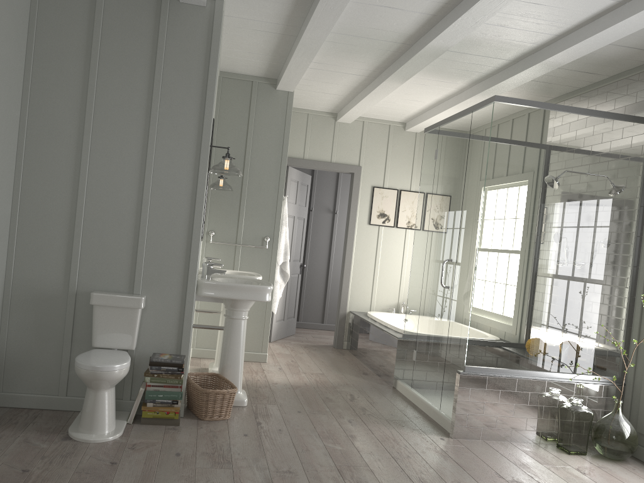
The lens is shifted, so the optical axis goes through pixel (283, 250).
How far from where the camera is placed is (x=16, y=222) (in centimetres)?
348

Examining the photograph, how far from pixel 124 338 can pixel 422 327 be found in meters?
2.43

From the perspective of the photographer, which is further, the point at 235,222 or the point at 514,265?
the point at 235,222

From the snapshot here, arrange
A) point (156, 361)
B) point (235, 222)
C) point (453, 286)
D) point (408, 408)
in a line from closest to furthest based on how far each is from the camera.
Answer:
point (156, 361), point (453, 286), point (408, 408), point (235, 222)

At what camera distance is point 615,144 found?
12.9ft

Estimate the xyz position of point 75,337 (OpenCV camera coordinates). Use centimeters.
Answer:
(-133, 56, 356)

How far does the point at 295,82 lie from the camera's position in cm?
511

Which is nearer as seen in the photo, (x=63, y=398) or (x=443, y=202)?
(x=63, y=398)

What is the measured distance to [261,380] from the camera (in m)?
4.80

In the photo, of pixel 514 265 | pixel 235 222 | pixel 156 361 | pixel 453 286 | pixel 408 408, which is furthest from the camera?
pixel 235 222

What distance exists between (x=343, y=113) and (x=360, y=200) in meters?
1.05

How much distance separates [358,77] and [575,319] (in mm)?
2747

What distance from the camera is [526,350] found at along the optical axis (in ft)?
12.8

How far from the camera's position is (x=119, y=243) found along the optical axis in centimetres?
358

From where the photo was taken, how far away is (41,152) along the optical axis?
11.5 ft

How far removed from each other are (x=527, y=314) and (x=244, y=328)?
201 cm

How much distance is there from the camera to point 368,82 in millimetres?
5196

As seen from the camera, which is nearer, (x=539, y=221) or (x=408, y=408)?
(x=539, y=221)

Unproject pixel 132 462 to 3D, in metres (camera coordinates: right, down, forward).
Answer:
(-0.78, 1.10, 2.89)

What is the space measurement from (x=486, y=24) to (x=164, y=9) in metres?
2.10

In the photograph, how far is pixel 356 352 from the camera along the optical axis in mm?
6229

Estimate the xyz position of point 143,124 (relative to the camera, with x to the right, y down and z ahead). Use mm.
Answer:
(-899, -810, 3572)

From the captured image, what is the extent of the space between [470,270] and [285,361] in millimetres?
2414
